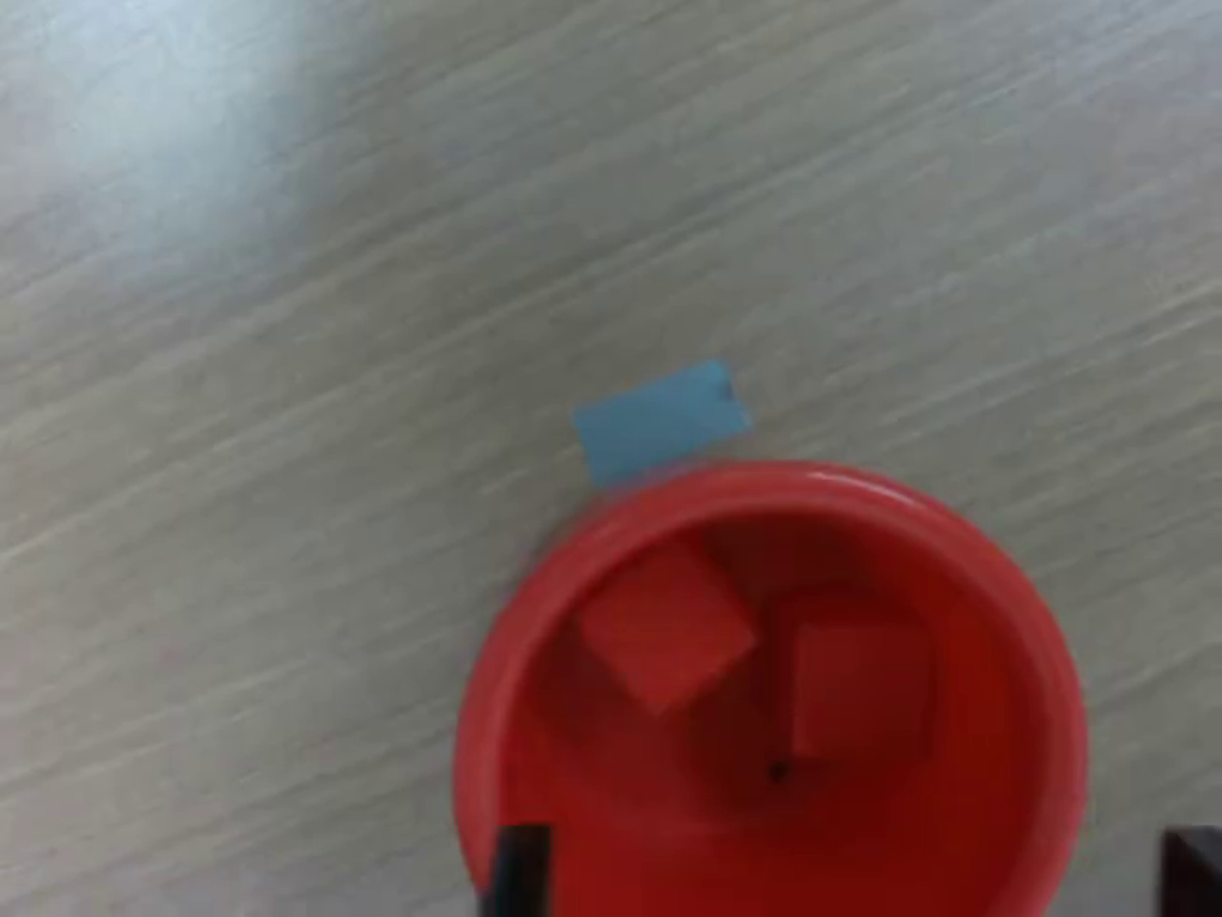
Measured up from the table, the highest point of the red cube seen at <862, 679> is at 1.2 inches.
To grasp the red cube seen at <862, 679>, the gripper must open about 1.0 inches.
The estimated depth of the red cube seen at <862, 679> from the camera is 8.7 inches.
